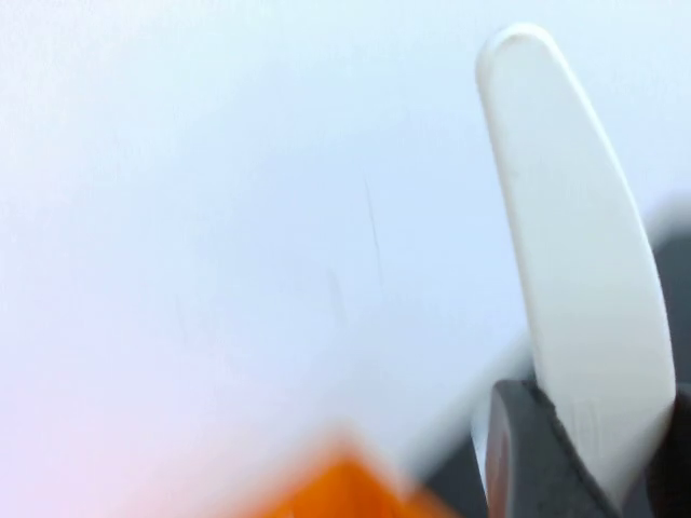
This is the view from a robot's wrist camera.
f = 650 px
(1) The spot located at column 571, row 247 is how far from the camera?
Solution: About 10.4 cm
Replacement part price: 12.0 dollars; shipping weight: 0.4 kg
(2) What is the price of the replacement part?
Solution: The replacement part costs 12.0 dollars.
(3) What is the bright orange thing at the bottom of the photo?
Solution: It is a blurry orange object with a pointed corner, but it is too out of focus to name.
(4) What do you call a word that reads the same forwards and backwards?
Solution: A palindrome
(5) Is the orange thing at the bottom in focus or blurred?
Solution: Blurred
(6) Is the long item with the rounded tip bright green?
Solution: No, the long item with the rounded tip is white.
